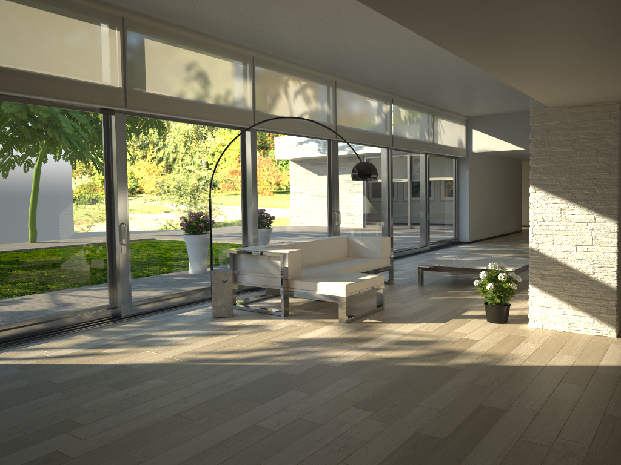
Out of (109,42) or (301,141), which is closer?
(109,42)

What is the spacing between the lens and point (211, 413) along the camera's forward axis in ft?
9.93

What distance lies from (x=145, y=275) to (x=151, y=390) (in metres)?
2.45

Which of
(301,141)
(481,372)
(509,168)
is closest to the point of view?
(481,372)

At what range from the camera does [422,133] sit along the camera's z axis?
35.7 feet

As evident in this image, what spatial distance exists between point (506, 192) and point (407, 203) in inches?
238

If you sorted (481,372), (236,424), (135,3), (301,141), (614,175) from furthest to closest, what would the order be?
(301,141) → (135,3) → (614,175) → (481,372) → (236,424)

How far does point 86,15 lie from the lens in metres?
4.89

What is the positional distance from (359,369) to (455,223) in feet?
32.4

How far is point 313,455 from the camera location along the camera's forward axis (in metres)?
2.51

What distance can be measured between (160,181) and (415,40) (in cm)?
341

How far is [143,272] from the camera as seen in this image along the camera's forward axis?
18.5 feet

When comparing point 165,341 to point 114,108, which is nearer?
point 165,341

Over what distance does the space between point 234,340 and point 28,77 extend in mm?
2791

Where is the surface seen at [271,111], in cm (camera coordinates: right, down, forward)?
(-51, -149, 702)

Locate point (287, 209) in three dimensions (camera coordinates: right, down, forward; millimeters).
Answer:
(-323, -219, 7443)

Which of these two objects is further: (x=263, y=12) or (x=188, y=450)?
(x=263, y=12)

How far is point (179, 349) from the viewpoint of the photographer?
432cm

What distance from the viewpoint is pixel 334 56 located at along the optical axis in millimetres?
7095

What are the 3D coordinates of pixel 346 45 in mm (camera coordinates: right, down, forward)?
(442, -2207, 6587)

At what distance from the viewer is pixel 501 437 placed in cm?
267

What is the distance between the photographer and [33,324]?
4.80 m

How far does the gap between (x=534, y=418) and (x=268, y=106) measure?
5147 millimetres
